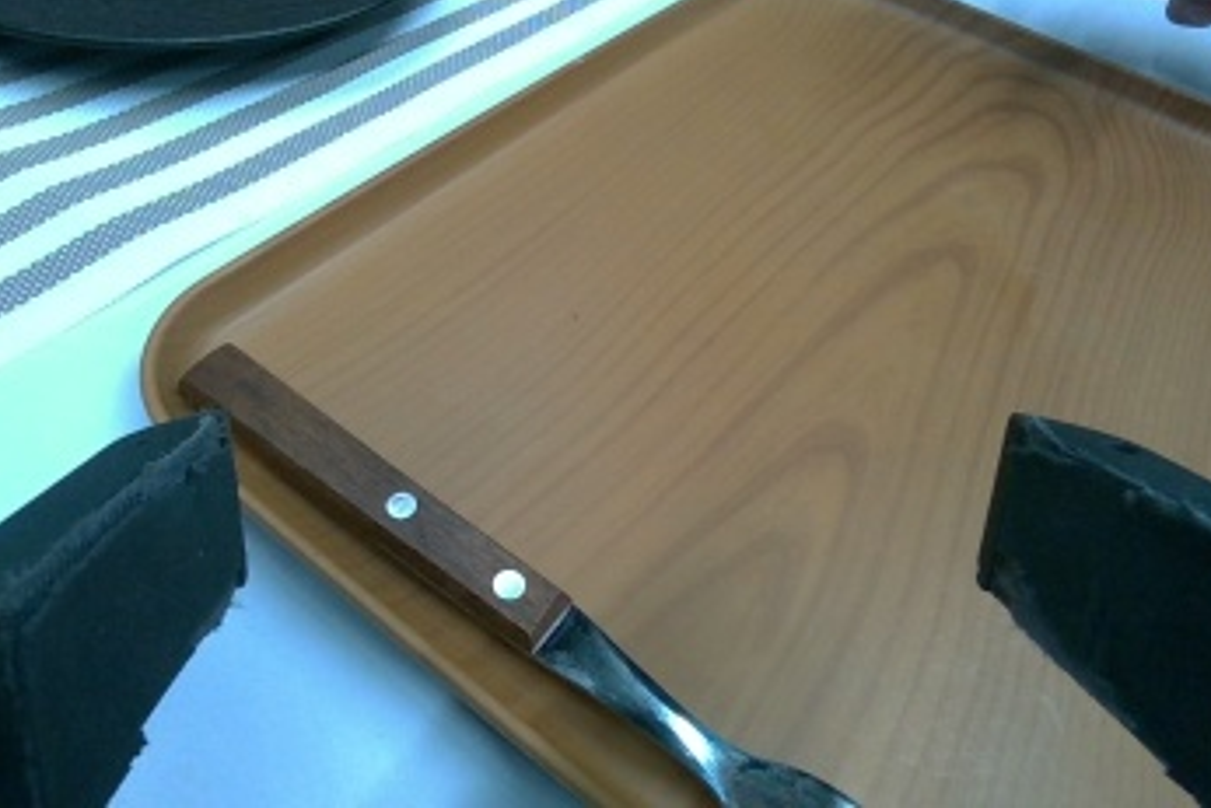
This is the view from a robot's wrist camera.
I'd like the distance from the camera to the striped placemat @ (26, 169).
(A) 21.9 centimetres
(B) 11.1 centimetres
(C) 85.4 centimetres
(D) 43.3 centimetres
A
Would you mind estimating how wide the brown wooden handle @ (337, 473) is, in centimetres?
1.5 centimetres
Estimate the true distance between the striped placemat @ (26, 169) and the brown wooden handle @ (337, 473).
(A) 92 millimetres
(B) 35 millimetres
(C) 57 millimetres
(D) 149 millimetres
D
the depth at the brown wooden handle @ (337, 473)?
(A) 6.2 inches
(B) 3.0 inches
A
